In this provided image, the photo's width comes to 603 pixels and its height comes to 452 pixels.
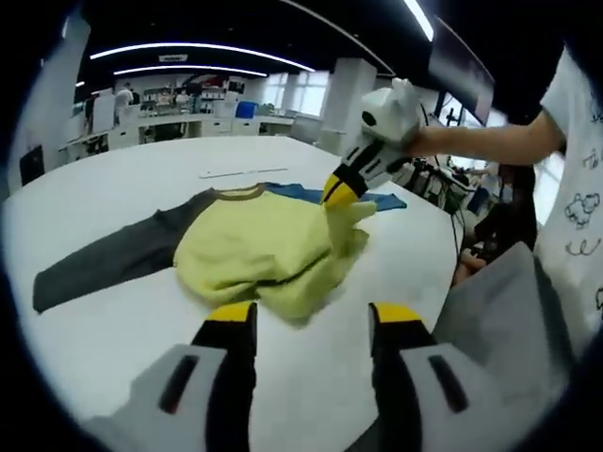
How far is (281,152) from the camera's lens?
2.823ft

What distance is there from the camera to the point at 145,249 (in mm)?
220

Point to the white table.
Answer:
[122,325]

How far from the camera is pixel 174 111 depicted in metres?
2.689

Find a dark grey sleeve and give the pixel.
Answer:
(113, 255)

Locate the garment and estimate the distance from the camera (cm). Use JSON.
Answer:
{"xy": [268, 247], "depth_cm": 28.8}

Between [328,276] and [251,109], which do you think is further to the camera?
[251,109]

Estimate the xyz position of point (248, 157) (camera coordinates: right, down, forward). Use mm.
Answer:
(-234, -238, 695)

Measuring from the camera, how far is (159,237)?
0.247 metres

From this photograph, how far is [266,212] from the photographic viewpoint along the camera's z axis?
37.9 cm

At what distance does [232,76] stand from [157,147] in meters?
6.544

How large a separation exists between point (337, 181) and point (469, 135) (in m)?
0.228

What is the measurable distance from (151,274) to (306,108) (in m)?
6.225

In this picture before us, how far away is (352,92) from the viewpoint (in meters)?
3.831

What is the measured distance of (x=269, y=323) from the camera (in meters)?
0.196

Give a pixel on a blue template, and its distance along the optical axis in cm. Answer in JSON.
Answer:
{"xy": [381, 201], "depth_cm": 58.1}

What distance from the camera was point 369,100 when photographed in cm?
20.3

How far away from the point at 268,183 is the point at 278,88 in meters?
7.043

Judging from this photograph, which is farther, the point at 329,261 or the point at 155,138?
the point at 155,138

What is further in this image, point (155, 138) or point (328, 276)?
point (155, 138)

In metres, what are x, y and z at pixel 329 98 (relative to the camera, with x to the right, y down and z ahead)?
(0.468, -3.073, 4.298)
